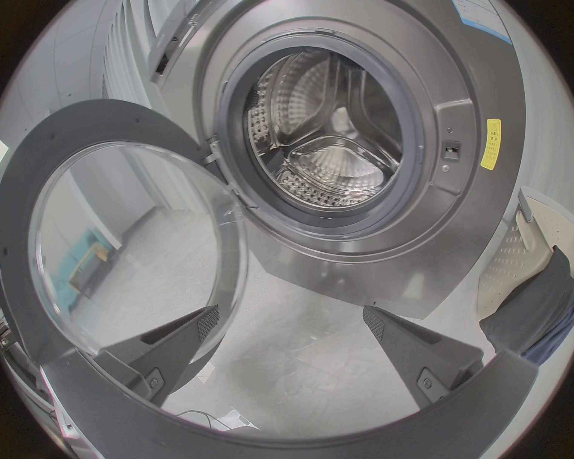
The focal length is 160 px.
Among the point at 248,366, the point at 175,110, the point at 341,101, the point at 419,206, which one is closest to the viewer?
the point at 419,206

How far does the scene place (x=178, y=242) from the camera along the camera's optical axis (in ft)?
3.990

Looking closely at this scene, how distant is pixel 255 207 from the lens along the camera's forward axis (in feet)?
1.055

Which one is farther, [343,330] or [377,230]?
[343,330]

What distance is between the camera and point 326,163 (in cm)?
47.1

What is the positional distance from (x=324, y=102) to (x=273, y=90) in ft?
0.555

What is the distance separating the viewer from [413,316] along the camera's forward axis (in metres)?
0.307

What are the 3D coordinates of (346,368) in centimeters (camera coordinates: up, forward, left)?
(-37.5, 31.6, -15.9)

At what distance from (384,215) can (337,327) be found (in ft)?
1.299

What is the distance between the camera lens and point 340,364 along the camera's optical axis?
33.0cm

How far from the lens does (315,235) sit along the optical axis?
0.287 m

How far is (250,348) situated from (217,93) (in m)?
0.655

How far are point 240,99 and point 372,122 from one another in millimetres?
328

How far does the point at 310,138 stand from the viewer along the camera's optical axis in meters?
0.452

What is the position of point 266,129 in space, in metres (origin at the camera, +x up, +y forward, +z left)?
(0.339, 0.474, 0.070)

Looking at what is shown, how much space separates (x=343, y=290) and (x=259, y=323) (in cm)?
33.0

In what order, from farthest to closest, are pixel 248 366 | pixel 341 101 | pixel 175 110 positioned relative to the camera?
pixel 248 366 → pixel 341 101 → pixel 175 110

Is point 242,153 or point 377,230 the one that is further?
point 242,153

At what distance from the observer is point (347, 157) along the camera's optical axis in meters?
0.428

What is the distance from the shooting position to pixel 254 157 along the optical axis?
1.019 ft

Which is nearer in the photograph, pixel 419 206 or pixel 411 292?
pixel 419 206

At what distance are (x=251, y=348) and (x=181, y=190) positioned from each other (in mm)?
1478

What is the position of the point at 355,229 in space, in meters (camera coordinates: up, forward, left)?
(0.000, 0.229, -0.104)
